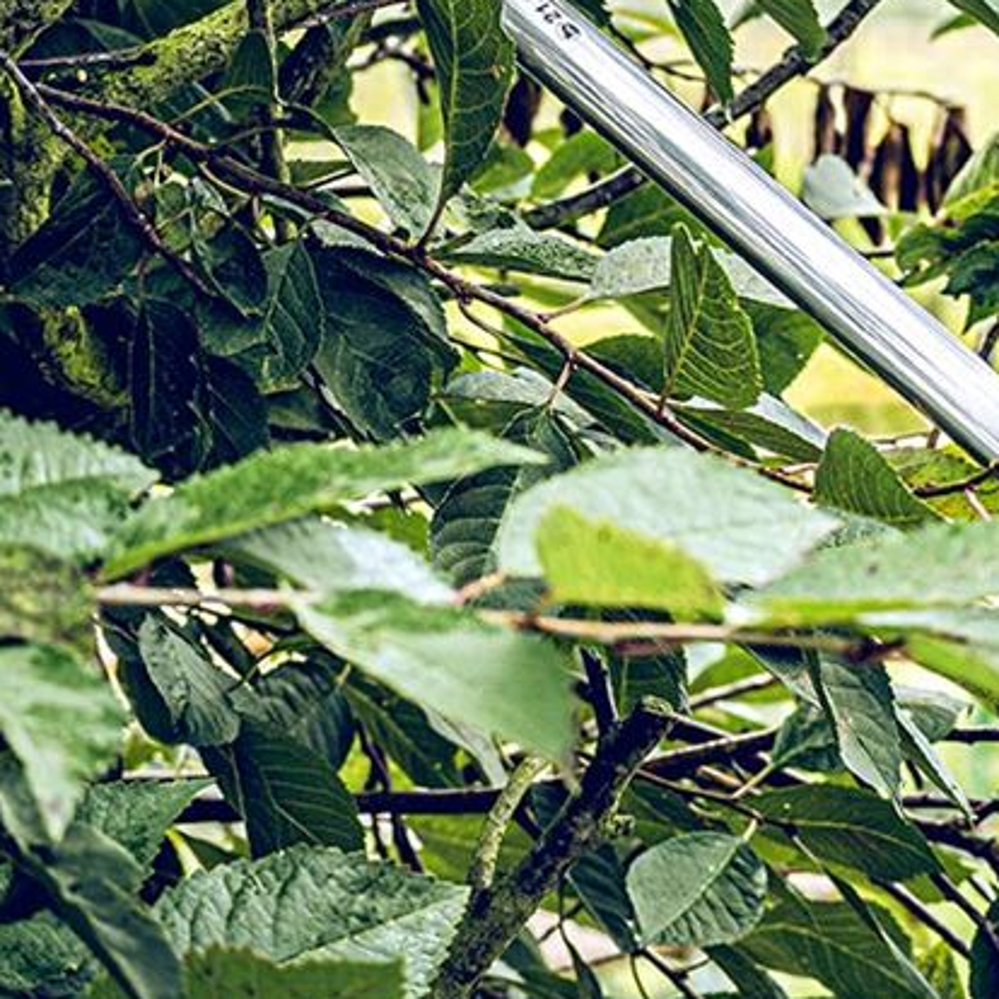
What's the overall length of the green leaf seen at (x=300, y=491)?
close to 90 millimeters
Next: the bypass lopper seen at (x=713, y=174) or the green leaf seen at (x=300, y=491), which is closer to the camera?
It's the green leaf.
